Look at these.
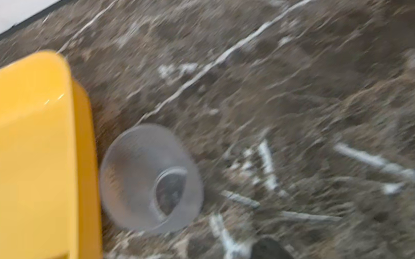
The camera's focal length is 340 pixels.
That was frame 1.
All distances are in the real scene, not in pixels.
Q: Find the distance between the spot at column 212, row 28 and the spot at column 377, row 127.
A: about 16.9 centimetres
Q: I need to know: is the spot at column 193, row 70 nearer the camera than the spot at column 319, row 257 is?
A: no
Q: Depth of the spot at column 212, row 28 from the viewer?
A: about 37.9 centimetres
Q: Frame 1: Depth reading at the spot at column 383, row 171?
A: about 30.3 centimetres
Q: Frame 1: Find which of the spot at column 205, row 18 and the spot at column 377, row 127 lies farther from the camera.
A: the spot at column 205, row 18
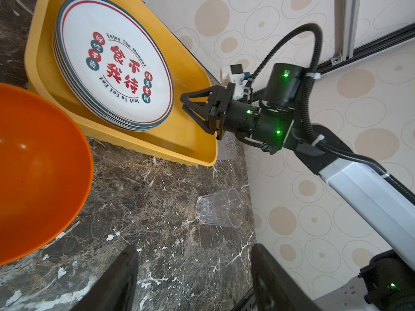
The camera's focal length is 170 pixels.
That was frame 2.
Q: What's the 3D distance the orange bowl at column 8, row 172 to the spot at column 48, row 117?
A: about 6.3 centimetres
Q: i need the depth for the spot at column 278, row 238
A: about 74.2 centimetres
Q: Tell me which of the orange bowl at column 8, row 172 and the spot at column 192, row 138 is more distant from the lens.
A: the spot at column 192, row 138
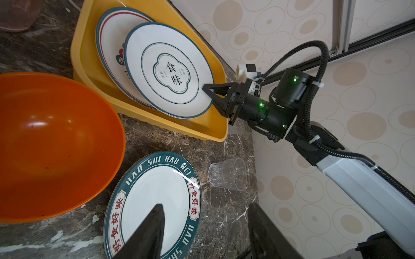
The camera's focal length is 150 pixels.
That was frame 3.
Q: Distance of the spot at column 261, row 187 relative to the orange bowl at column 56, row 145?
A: about 80.3 centimetres
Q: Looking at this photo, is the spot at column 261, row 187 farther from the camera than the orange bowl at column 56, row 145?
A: yes
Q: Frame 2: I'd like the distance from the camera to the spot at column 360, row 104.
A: about 67.8 centimetres
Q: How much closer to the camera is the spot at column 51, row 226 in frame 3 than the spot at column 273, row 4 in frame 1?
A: 19.2 centimetres
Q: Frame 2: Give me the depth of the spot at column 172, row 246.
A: about 33.9 centimetres
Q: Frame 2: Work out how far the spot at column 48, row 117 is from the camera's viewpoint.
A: about 13.4 centimetres
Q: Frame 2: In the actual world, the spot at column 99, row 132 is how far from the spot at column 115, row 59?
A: about 14.9 centimetres
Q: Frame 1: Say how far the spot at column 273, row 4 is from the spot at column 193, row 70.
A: about 10.4 centimetres
